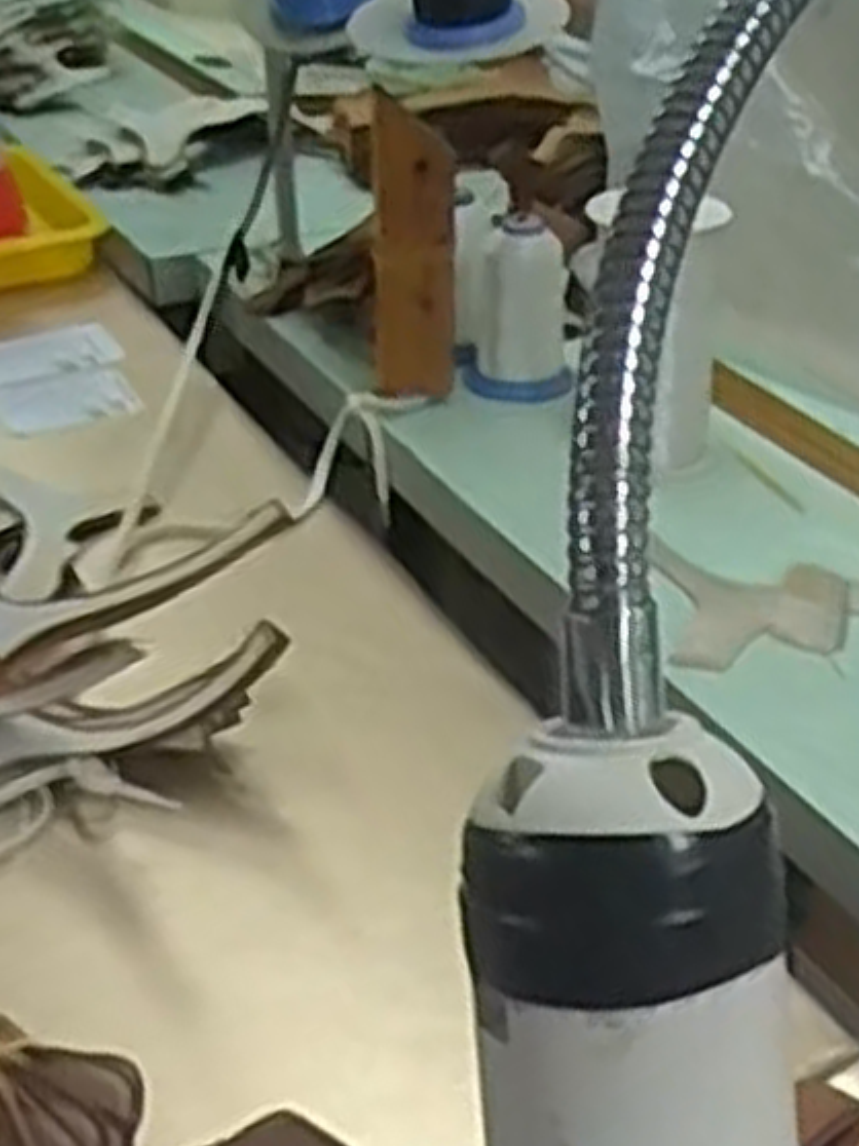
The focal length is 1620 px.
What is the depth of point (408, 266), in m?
0.973
